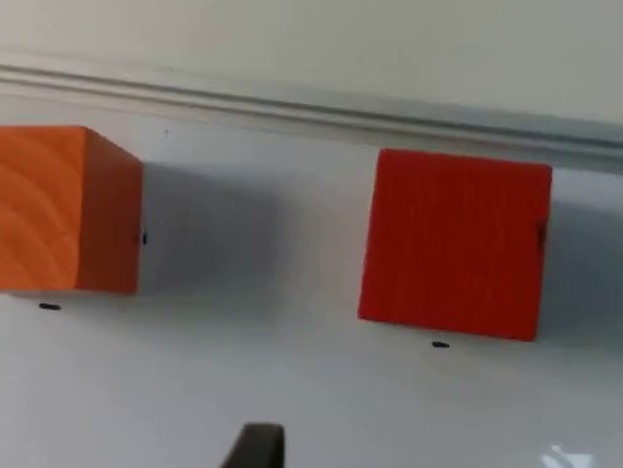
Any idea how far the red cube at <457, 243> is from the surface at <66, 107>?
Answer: around 15.4cm
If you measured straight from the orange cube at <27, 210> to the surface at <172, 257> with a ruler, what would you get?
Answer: around 6.0cm
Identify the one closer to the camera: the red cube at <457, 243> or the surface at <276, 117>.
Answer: the red cube at <457, 243>
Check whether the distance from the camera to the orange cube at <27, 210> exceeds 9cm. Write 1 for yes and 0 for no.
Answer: 1
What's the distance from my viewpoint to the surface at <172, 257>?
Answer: around 26.9cm
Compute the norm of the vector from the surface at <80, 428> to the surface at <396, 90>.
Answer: around 15.7cm
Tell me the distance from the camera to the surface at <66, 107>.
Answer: around 28.1cm
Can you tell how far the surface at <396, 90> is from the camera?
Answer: around 26.7cm
